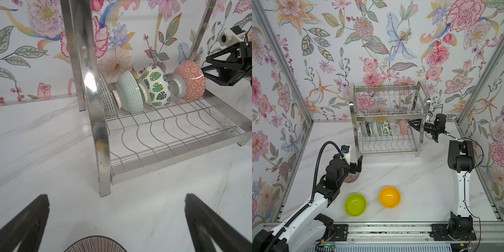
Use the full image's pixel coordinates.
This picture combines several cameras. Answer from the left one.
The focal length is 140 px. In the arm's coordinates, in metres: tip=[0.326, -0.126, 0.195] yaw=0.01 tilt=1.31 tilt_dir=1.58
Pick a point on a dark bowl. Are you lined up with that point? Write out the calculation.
Dark bowl: pixel (108, 98)
Where the gripper would land if it went straight down: (113, 246)
Error right in the picture ≈ -0.016 m
Error up in the picture ≈ 0.234 m
Picture right, in the arm's axes = (cos(yaw), sin(yaw)) = (cos(0.01), sin(0.01)) = (1.000, 0.010)
Picture up, in the arm's axes = (-sin(yaw), cos(yaw)) = (-0.010, 1.000)
Move = error right · picture right + error up · picture up = -0.016 · (1.000, 0.010) + 0.234 · (-0.010, 1.000) = (-0.018, 0.234) m
Goal = tip + move = (0.326, -0.126) + (-0.018, 0.234) = (0.308, 0.108) m
Distance to move = √((-0.018)² + 0.234²) = 0.235 m
Lined up (within 0.02 m)? 0.235 ≥ 0.02, so no
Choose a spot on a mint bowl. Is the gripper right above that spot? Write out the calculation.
Mint bowl: pixel (130, 93)
Where the gripper would land if it went straight down: (113, 246)
Error right in the picture ≈ 0.037 m
Error up in the picture ≈ 0.263 m
Picture right, in the arm's axes = (cos(yaw), sin(yaw)) = (cos(0.01), sin(0.01)) = (1.000, 0.010)
Picture up, in the arm's axes = (-sin(yaw), cos(yaw)) = (-0.010, 1.000)
Move = error right · picture right + error up · picture up = 0.037 · (1.000, 0.010) + 0.263 · (-0.010, 1.000) = (0.034, 0.263) m
Goal = tip + move = (0.326, -0.126) + (0.034, 0.263) = (0.360, 0.137) m
Distance to move = √(0.034² + 0.263²) = 0.265 m
Lined up (within 0.02 m)? 0.265 ≥ 0.02, so no
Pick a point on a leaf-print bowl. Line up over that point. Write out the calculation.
Leaf-print bowl: pixel (155, 87)
Where the gripper would land if it went straight down: (113, 246)
Error right in the picture ≈ 0.102 m
Error up in the picture ≈ 0.285 m
Picture right, in the arm's axes = (cos(yaw), sin(yaw)) = (cos(0.01), sin(0.01)) = (1.000, 0.010)
Picture up, in the arm's axes = (-sin(yaw), cos(yaw)) = (-0.010, 1.000)
Move = error right · picture right + error up · picture up = 0.102 · (1.000, 0.010) + 0.285 · (-0.010, 1.000) = (0.099, 0.286) m
Goal = tip + move = (0.326, -0.126) + (0.099, 0.286) = (0.425, 0.160) m
Distance to move = √(0.099² + 0.286²) = 0.303 m
Lined up to begin with (within 0.02 m)? 0.303 ≥ 0.02, so no
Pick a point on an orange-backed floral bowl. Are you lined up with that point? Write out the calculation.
Orange-backed floral bowl: pixel (189, 80)
Where the gripper would land if it went straight down: (113, 246)
Error right in the picture ≈ 0.205 m
Error up in the picture ≈ 0.327 m
Picture right, in the arm's axes = (cos(yaw), sin(yaw)) = (cos(0.01), sin(0.01)) = (1.000, 0.010)
Picture up, in the arm's axes = (-sin(yaw), cos(yaw)) = (-0.010, 1.000)
Move = error right · picture right + error up · picture up = 0.205 · (1.000, 0.010) + 0.327 · (-0.010, 1.000) = (0.202, 0.329) m
Goal = tip + move = (0.326, -0.126) + (0.202, 0.329) = (0.528, 0.203) m
Distance to move = √(0.202² + 0.329²) = 0.386 m
Lined up (within 0.02 m)? 0.386 ≥ 0.02, so no
